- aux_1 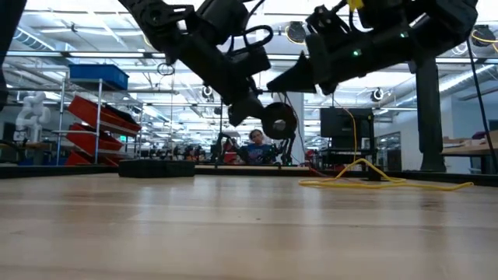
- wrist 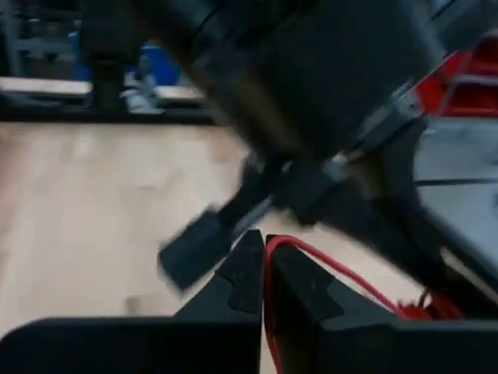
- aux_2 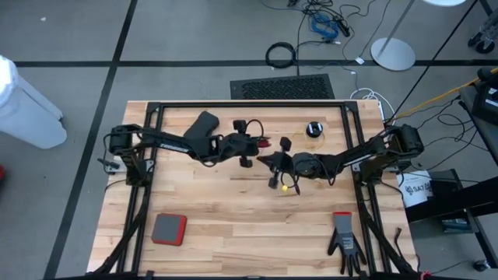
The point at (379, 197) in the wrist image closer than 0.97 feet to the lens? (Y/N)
Y
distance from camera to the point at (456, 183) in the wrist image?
About 7.8 feet.
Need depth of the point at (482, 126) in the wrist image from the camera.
Roughly 10.7 feet from the viewpoint.
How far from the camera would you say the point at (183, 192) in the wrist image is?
It's roughly 1.3 feet from the lens.
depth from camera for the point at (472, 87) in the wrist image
I'd say 9.1 feet.
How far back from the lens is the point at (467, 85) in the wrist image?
It's roughly 9.0 feet from the lens.
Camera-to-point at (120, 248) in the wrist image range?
Somewhere near 1.0 feet.
